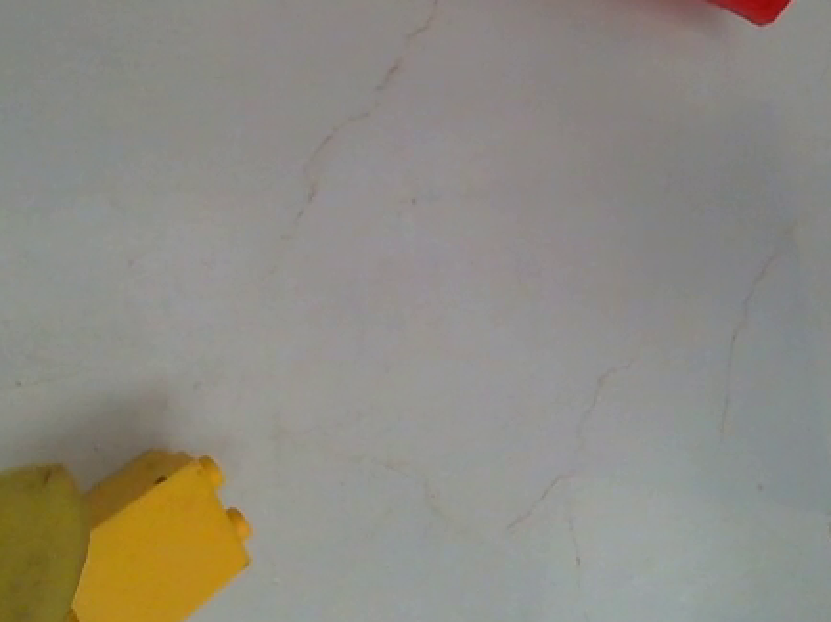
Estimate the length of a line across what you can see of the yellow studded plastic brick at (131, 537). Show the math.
Real size ≈ 4.0 cm
Opposite edges: (92, 491), (194, 610)
Apparent size = √((194 − 92)² + (610 − 491)²) = 157 px
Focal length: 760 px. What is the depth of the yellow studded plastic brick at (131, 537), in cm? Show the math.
Distance = focal length × real size / apparent size = 760 × 4.0 / 157 = 19.4 cm
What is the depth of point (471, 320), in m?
0.294
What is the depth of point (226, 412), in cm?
22.4
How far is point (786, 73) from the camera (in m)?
0.517
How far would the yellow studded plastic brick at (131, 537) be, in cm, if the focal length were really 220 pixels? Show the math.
Distance = focal length × real size / apparent size = 220 × 4.0 / 157 = 5.6 cm
